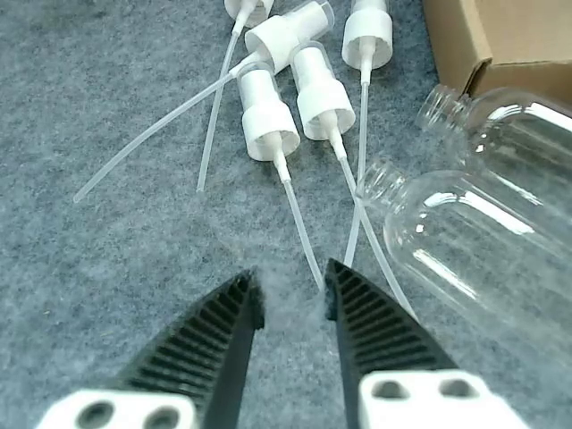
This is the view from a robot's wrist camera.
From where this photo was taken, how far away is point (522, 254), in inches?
It's 6.0 in away.
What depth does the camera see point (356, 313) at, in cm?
About 10.3 cm from the camera.
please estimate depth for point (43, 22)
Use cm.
Point (43, 22) sits about 21.7 cm away.
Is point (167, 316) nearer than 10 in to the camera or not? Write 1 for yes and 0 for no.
1
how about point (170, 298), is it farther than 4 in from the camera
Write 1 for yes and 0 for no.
1
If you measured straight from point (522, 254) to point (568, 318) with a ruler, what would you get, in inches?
Around 1.0 in, point to point.
